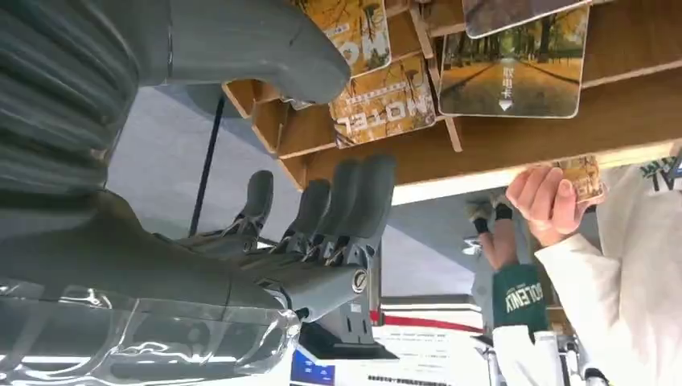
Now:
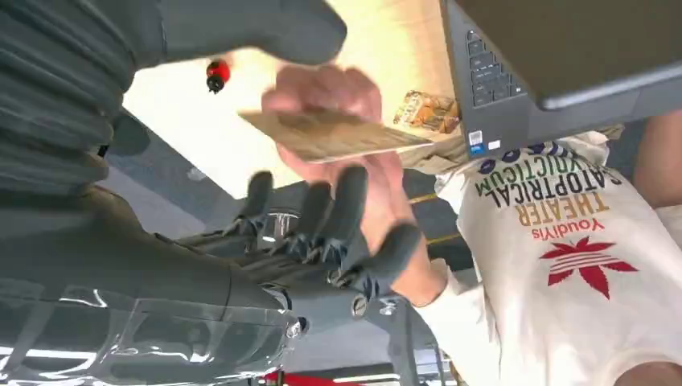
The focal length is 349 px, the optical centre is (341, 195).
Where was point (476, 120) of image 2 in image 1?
out of view
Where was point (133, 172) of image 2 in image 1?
[241, 133]
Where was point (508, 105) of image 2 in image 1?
out of view
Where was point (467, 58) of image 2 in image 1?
out of view
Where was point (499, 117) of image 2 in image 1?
out of view
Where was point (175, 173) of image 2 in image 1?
hidden
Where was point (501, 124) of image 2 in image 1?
out of view
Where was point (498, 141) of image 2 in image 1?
out of view
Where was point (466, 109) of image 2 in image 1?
out of view
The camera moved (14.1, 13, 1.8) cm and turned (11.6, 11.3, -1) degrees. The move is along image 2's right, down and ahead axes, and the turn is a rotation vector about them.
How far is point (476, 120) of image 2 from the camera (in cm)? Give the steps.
Match in image 1: out of view, so can't triangulate
Estimated depth ≈ 42.4 cm
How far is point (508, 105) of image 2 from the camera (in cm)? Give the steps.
Match in image 1: out of view, so can't triangulate
Estimated depth ≈ 40.6 cm
